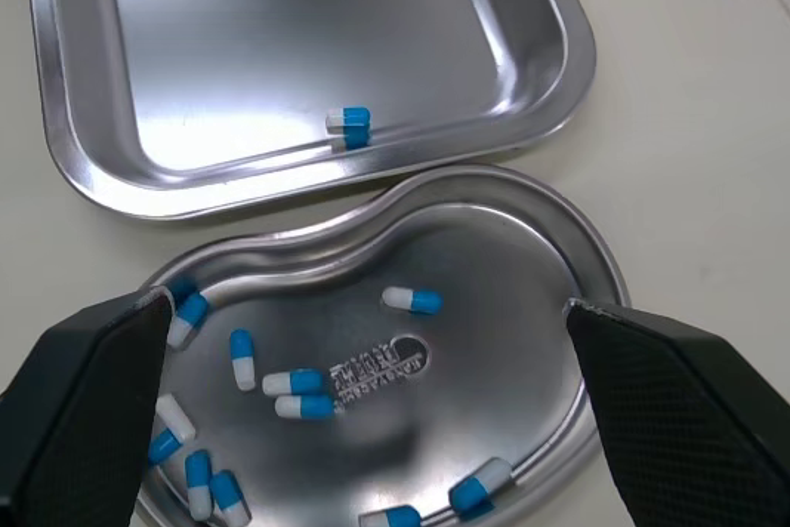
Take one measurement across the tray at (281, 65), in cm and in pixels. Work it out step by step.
Actual size ≈ 21.2 cm
Edge pixels: (39, 65), (593, 65)
Size in pixels = 593 - 39 = 554 px
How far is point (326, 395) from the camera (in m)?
0.20
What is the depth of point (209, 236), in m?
0.22
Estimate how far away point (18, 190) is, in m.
0.23
